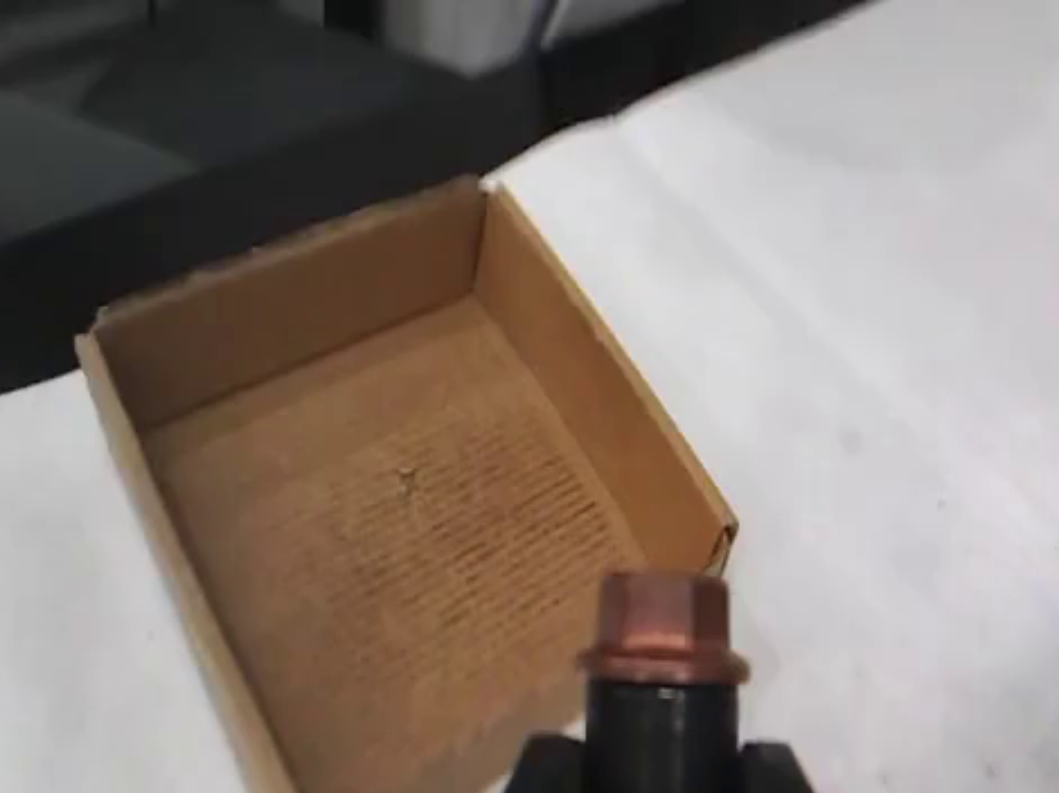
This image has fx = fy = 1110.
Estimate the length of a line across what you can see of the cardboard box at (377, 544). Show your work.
Physical span ≈ 14.0 cm
Opposite edges: (185, 622), (674, 424)
Span in pixels = sqrt((674 - 185)^2 + (622 - 424)^2) = 528 px
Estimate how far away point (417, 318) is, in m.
0.38
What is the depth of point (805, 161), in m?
0.49
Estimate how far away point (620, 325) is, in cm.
40.2
